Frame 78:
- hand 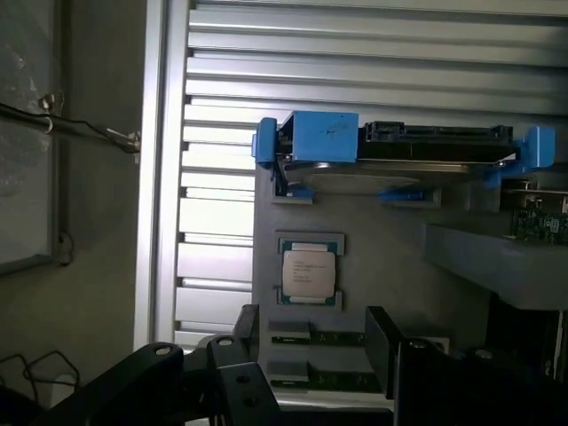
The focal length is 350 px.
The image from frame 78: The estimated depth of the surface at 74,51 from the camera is 1.086 m.
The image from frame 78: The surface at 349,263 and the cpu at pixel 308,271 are 0.037 m apart.
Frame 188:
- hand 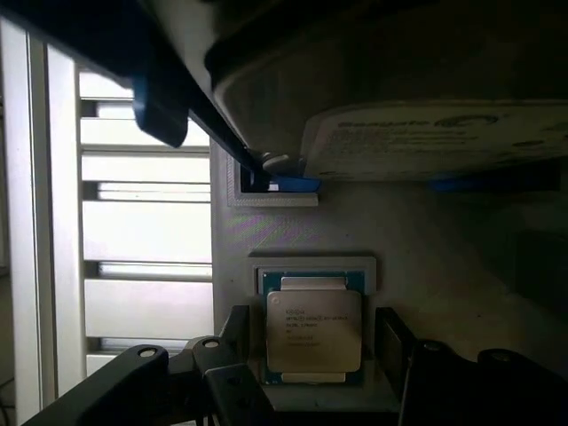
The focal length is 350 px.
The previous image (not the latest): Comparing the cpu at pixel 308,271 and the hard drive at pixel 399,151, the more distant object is the cpu.
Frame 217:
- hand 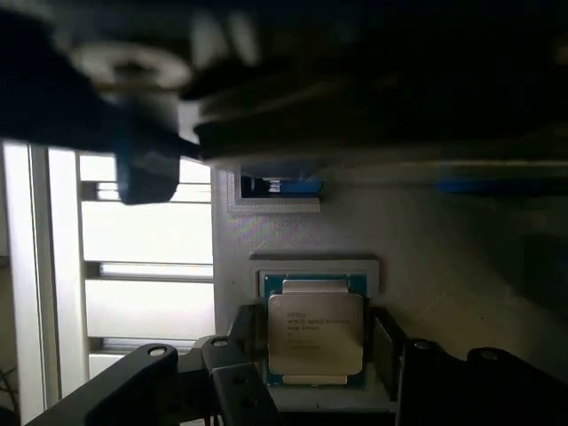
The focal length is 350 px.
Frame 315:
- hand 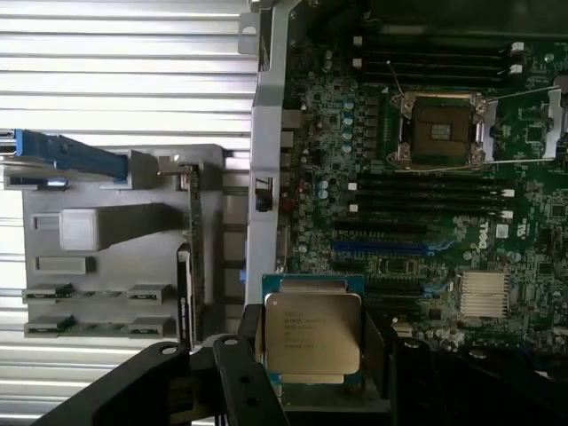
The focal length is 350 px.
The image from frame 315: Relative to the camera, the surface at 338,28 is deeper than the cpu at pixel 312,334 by 0.199 m.
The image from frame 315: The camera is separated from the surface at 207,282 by 0.370 m.
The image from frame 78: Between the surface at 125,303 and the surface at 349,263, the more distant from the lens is the surface at 125,303.
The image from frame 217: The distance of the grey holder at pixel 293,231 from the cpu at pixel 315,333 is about 0.046 m.
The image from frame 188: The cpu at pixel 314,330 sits 0.153 m from the camera.
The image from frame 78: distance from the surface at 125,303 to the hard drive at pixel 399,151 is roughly 1.200 m
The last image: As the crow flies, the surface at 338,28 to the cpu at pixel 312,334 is 0.304 m.
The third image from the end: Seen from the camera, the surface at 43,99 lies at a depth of 0.172 m.
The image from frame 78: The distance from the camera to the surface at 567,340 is 0.218 m.
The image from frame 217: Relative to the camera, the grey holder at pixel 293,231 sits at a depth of 0.161 m.
